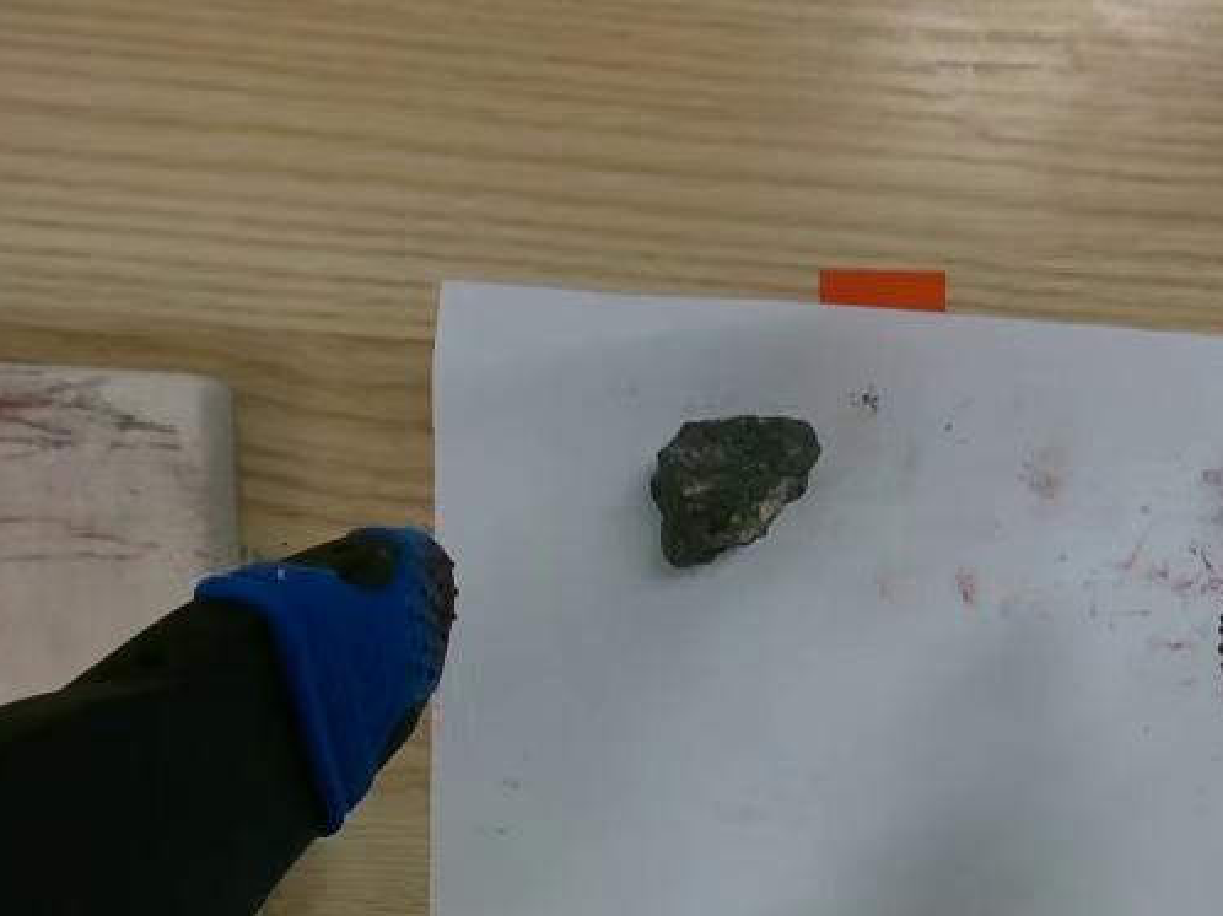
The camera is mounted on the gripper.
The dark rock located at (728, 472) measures 0.024 metres across.
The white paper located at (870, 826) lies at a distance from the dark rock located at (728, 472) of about 0.073 metres.
